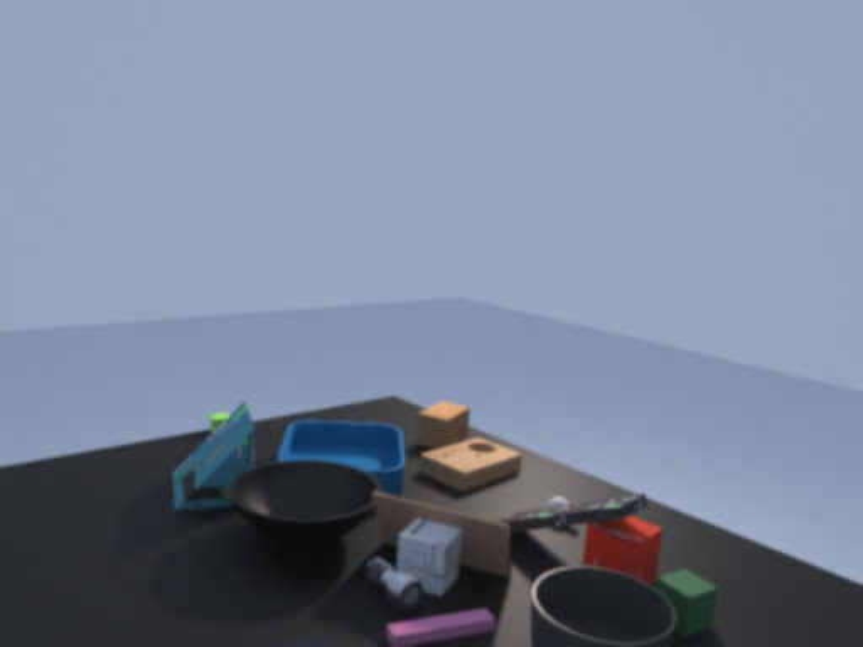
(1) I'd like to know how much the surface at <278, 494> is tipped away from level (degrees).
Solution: 45
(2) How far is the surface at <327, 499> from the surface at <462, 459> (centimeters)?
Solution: 20.5
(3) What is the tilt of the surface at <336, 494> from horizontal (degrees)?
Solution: 46
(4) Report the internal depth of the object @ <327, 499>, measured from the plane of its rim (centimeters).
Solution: 4.8
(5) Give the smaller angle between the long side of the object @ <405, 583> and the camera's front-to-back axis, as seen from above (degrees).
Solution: 39
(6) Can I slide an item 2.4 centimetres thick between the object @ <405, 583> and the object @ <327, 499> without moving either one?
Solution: yes
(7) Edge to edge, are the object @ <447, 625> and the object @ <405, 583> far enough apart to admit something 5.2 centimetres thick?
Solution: no
